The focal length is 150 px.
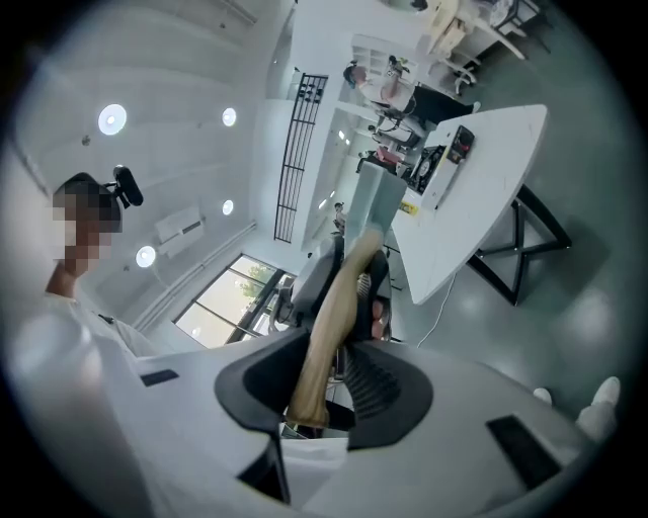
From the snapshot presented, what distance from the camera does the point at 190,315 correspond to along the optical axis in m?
3.34

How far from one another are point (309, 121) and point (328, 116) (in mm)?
575

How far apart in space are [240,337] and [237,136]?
5.75 metres

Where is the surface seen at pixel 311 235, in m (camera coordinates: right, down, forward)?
(-0.597, -0.907, 6.378)

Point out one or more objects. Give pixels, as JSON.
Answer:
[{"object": "handle", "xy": [330, 303]}]

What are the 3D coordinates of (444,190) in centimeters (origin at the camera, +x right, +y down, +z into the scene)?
(46.3, -25.6, 47.7)

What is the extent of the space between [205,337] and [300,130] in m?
6.37

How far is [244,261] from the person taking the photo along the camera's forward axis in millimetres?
5352

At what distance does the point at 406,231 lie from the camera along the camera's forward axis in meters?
0.74

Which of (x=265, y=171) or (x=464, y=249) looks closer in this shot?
(x=464, y=249)

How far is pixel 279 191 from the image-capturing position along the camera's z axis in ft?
16.43

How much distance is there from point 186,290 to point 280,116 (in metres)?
5.83

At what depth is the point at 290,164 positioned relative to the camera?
173.30 inches

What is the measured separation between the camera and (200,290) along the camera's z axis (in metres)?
3.98

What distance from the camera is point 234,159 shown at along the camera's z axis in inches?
151.41

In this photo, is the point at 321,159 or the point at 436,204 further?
the point at 321,159

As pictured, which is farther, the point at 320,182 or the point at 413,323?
the point at 320,182

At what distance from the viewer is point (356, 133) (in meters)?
4.31
